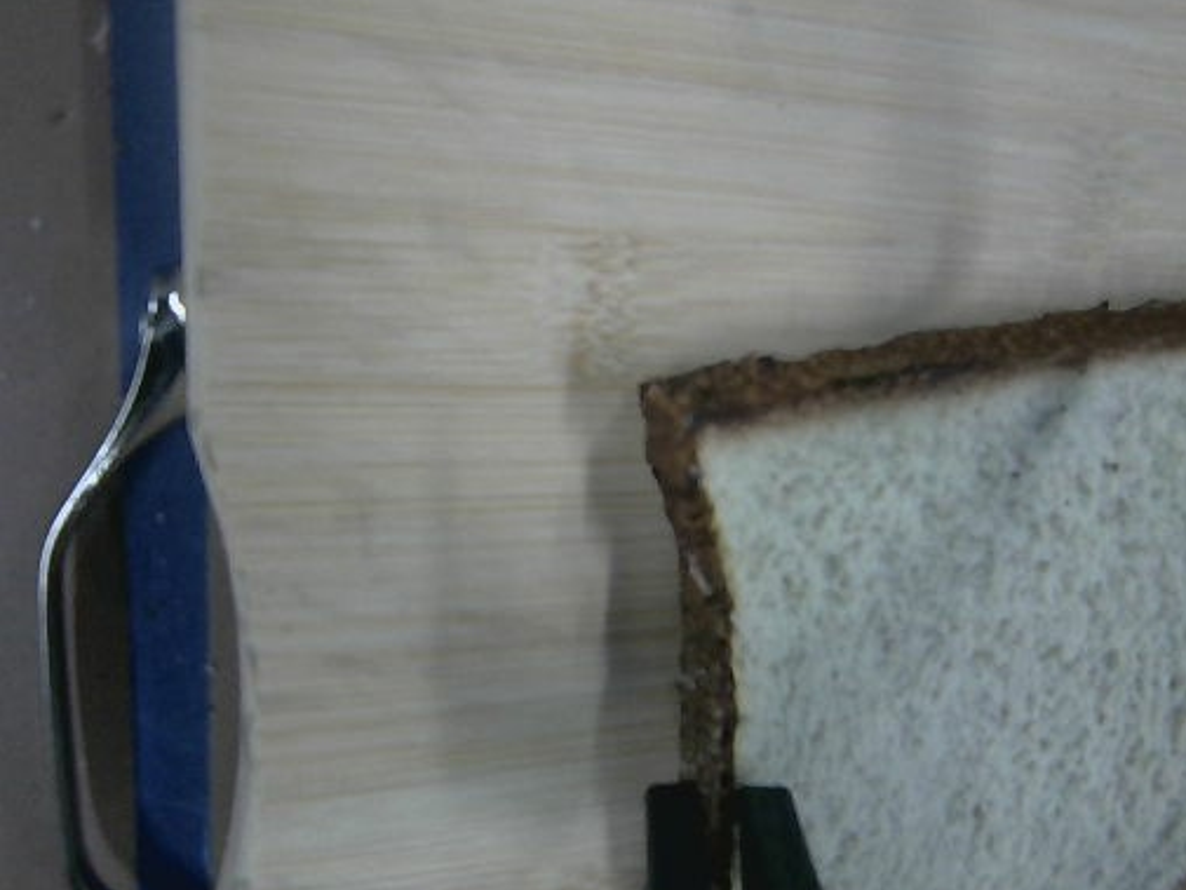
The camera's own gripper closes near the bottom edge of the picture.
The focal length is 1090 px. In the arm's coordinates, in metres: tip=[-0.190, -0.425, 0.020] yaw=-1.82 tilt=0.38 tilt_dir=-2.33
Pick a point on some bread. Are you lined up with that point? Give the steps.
Bread: at (989, 602)
Going straight down, the gripper lands at: (695, 814)
Offset right in the picture ≈ 0.041 m
Offset up in the picture ≈ 0.034 m
Picture right, in the arm's axes = (cos(yaw), sin(yaw)) = (cos(-1.82), sin(-1.82)) = (-0.247, -0.969)
Picture up, in the arm's axes = (-sin(yaw), cos(yaw)) = (0.969, -0.247)
Move = offset right · picture right + offset up · picture up = 0.041 · (-0.247, -0.969) + 0.034 · (0.969, -0.247) = (0.023, -0.048) m
Target = tip + move = (-0.190, -0.425) + (0.023, -0.048) = (-0.167, -0.473) m
Length of the move = √(0.023² + (-0.048)²) = 0.053 m
Lined up (within 0.02 m)? 0.053 ≥ 0.02, so no
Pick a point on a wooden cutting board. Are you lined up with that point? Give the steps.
Wooden cutting board: at (590, 181)
Going straight down, the gripper lands at: (695, 814)
Offset right in the picture ≈ -0.015 m
Offset up in the picture ≈ 0.095 m
Picture right, in the arm's axes = (cos(yaw), sin(yaw)) = (cos(-1.82), sin(-1.82)) = (-0.247, -0.969)
Picture up, in the arm's axes = (-sin(yaw), cos(yaw)) = (0.969, -0.247)
Move = offset right · picture right + offset up · picture up = -0.015 · (-0.247, -0.969) + 0.095 · (0.969, -0.247) = (0.096, -0.009) m
Target = tip + move = (-0.190, -0.425) + (0.096, -0.009) = (-0.094, -0.434) m
Length of the move = √(0.096² + (-0.009)²) = 0.096 m
Lined up (within 0.02 m)? 0.096 ≥ 0.02, so no
